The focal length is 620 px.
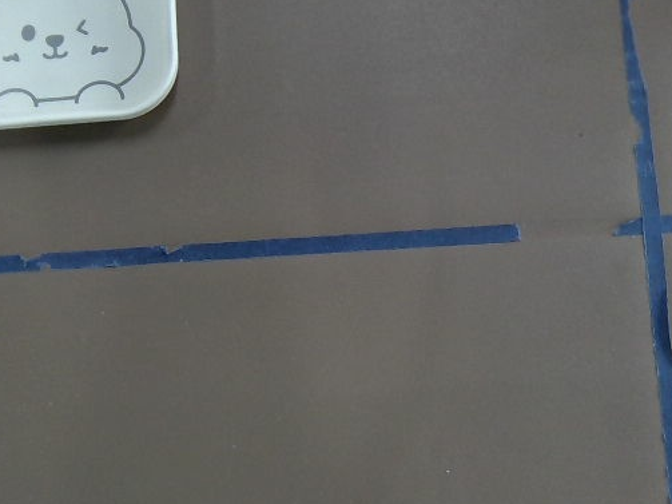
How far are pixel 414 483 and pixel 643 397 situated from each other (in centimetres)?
13.0

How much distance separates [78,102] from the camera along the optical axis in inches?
13.78

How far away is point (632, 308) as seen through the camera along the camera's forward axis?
335 mm

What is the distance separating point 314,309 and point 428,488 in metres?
0.112

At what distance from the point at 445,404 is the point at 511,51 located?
0.655 feet

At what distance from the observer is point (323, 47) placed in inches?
13.83

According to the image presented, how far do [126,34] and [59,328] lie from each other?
17.1 cm

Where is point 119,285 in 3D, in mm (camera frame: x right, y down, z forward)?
(-121, 19, 344)

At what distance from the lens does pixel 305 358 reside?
13.31 inches

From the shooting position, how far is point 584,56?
34.7 centimetres

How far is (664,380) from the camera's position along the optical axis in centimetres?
33.2

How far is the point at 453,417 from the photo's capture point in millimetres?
334

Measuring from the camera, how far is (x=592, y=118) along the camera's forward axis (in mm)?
344

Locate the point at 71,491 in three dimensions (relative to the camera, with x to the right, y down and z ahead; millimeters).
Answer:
(-143, 130, 336)

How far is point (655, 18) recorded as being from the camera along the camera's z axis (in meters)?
0.347

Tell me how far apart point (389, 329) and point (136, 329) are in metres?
0.139

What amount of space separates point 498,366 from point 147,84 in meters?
0.251

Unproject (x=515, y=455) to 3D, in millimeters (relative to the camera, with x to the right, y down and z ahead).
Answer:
(95, 108, 331)
